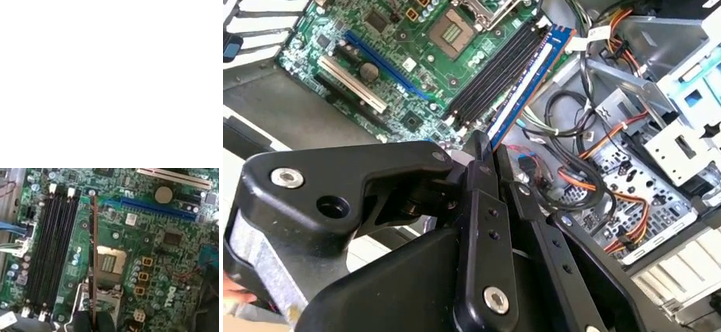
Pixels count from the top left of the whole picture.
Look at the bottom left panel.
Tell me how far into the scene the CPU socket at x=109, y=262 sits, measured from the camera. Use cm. Around 40.0cm.
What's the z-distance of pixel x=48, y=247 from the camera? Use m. Around 0.382m.
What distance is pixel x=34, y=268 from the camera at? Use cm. Around 38.6cm.
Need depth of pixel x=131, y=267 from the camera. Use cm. Around 40.5cm.
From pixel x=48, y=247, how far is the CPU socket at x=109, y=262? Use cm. Around 7.5cm.
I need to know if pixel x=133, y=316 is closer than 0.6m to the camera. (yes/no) Yes.
